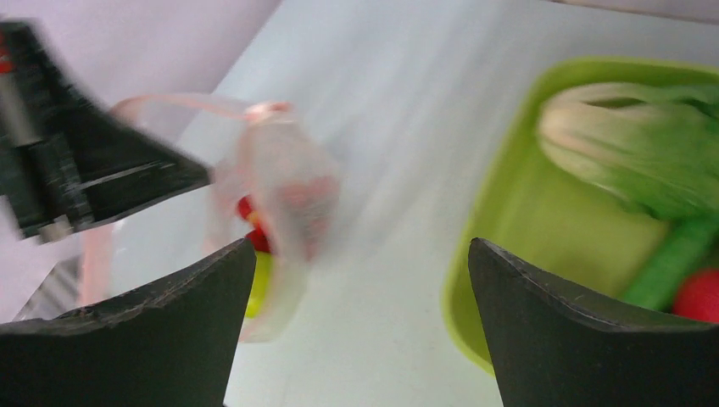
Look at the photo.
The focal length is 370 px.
Farther one, pixel 28,162 or pixel 346,288? Answer: pixel 346,288
Farther one, pixel 24,189 or pixel 139,284? Answer: pixel 139,284
Farther one, pixel 109,138 or pixel 365,89? Answer: pixel 365,89
How far is pixel 365,89 to pixel 109,138? Measure in centimeters. Answer: 42.6
